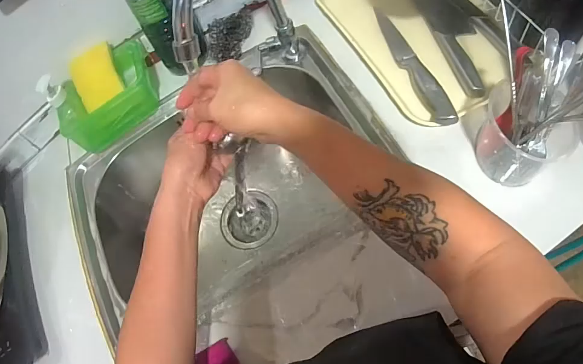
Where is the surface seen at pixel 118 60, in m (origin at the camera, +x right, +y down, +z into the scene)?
(-0.304, -0.209, 0.567)

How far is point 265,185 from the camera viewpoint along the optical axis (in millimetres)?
691

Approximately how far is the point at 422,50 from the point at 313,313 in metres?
0.396

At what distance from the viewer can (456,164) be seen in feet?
1.420

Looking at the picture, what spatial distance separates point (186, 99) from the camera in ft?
1.181

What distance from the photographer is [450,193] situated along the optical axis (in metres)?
0.262

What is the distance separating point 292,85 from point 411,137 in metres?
0.193

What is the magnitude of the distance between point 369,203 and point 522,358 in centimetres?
16.3

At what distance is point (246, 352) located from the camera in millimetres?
397

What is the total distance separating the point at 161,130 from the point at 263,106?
0.351 meters

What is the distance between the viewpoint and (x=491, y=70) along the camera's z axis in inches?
18.71

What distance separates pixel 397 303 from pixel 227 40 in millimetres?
450

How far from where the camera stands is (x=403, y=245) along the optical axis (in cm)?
27.7

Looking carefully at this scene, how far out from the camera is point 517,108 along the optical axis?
1.197 ft

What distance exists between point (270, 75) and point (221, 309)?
1.095 feet

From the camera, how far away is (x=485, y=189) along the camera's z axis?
0.412 meters

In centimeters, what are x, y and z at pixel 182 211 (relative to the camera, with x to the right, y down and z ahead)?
(-10.6, 2.6, 35.1)

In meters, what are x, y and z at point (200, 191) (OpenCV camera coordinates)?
(-0.092, 0.008, 0.370)
